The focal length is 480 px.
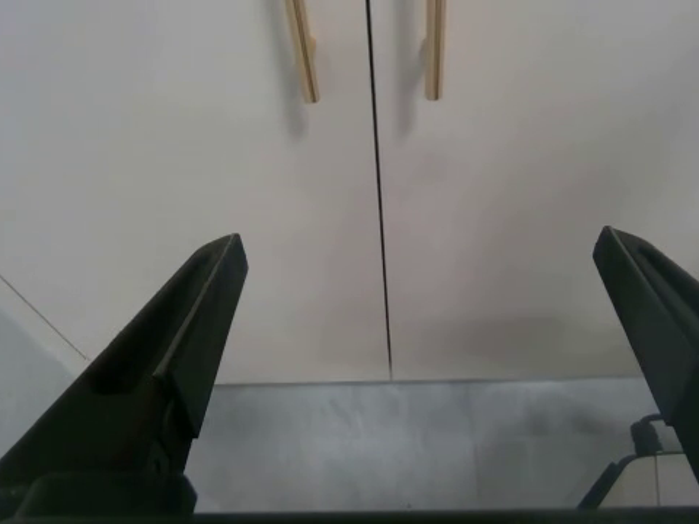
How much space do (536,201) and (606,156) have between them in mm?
65

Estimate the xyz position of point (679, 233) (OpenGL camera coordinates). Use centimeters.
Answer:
(31.3, 2.7, -42.0)

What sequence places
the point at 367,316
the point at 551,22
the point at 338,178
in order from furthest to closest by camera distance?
the point at 367,316, the point at 338,178, the point at 551,22

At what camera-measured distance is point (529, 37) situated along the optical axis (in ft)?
0.952

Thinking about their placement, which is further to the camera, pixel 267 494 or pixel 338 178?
pixel 267 494

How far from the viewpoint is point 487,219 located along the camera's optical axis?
1.358ft

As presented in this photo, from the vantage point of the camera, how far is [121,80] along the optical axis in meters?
0.328

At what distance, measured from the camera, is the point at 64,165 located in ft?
1.270

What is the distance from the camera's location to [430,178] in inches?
15.04

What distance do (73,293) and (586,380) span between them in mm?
753

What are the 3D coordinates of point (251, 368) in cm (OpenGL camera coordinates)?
(-13.0, -14.4, -64.6)

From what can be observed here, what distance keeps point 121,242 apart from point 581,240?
17.01 inches

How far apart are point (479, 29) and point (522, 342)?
1.317 ft

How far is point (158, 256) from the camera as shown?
0.470 m

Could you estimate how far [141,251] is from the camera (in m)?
0.463

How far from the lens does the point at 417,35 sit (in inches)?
11.56

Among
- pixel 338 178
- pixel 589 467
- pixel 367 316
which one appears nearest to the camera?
pixel 338 178

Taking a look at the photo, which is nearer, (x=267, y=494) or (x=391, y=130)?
(x=391, y=130)

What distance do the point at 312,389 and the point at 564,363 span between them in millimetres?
412

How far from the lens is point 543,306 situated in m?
0.513

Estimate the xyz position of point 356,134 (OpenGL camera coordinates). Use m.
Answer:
(0.006, 0.095, -0.353)

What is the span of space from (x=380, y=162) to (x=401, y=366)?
0.339 m
